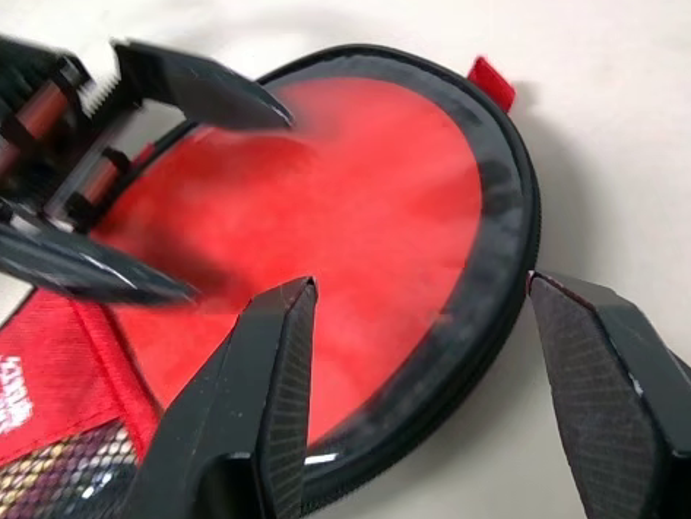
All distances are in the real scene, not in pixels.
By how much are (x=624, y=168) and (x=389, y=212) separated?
0.087 meters

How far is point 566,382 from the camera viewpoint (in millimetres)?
87

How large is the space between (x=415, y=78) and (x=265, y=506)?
18.2 centimetres

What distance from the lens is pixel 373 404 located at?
15.7 centimetres

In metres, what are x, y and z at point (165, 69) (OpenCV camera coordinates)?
(-0.066, -0.070, 0.210)

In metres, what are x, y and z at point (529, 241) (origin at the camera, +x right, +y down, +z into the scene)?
(0.055, -0.005, 0.167)

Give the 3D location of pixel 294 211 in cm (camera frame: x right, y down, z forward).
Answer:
(-1.8, -1.7, 20.3)

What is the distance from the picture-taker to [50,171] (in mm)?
204

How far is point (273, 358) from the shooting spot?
0.073 metres

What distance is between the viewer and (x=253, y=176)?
0.712 feet

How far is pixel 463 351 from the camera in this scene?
0.155m

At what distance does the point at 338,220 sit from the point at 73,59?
0.359 feet

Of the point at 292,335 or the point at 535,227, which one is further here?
the point at 535,227

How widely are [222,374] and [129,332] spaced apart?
0.146 metres

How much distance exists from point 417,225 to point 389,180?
0.072 feet

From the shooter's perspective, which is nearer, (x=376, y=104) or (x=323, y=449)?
(x=323, y=449)

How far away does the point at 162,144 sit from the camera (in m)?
0.240

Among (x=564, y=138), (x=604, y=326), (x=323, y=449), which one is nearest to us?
(x=604, y=326)

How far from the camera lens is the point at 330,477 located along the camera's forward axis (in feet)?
0.498

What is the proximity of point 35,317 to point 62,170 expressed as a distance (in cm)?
6.7

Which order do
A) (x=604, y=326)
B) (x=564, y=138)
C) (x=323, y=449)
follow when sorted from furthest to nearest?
(x=564, y=138) → (x=323, y=449) → (x=604, y=326)

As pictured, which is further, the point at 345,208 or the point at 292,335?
the point at 345,208

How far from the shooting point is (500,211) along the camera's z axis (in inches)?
6.86
